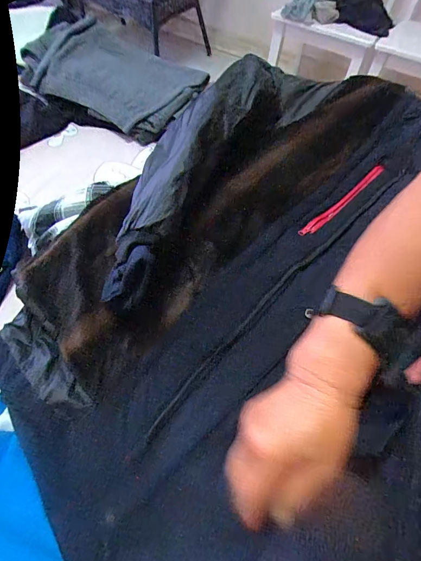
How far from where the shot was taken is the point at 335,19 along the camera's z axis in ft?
4.963

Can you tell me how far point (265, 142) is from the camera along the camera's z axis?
506mm

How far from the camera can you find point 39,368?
0.456 meters

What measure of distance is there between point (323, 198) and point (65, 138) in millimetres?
673

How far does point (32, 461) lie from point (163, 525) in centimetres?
18.0

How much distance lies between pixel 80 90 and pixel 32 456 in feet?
2.812

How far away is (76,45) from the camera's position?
94.5 centimetres

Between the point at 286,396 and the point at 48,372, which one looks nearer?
the point at 286,396

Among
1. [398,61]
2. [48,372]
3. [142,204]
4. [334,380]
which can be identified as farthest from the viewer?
[398,61]

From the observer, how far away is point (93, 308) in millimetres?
460

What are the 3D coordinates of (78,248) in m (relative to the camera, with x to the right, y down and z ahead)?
(-0.185, -0.046, 0.490)

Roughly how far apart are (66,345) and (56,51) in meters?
0.869

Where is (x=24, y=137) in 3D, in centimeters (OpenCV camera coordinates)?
(-46.5, -35.8, 86.9)

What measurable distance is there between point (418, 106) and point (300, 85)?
0.618 feet

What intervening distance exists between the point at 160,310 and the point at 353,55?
1830 mm

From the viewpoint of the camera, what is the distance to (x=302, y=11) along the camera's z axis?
1471mm

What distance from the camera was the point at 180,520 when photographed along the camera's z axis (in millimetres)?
370

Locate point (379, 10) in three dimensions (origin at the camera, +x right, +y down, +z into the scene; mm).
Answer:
(758, -1210, 1557)

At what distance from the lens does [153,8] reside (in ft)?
6.590

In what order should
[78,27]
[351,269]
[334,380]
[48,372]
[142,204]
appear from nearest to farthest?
[334,380] → [351,269] → [142,204] → [48,372] → [78,27]

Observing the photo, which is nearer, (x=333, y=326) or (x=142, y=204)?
(x=333, y=326)

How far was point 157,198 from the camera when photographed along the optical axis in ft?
1.308

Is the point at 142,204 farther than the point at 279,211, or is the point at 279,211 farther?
the point at 279,211
